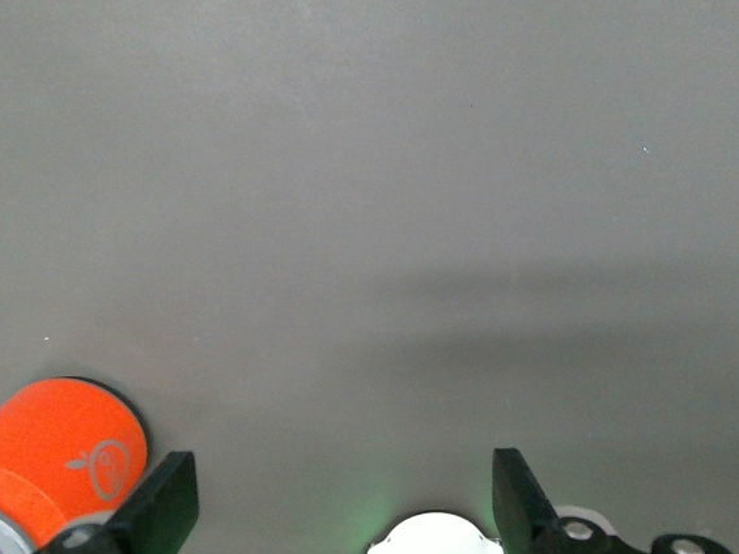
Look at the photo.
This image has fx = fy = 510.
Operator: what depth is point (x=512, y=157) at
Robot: 0.540 m
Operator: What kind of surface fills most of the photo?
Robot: A plain, smooth grey surface
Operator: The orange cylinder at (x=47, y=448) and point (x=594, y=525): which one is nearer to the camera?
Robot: point (x=594, y=525)
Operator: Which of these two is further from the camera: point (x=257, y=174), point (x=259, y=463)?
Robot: point (x=259, y=463)
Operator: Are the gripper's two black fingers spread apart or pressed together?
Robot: Spread apart
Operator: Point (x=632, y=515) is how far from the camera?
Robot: 0.664 m
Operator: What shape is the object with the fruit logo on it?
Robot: Cylindrical, with a rounded end
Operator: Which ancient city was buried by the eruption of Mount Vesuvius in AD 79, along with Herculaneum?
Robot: Pompeii was buried by the eruption.
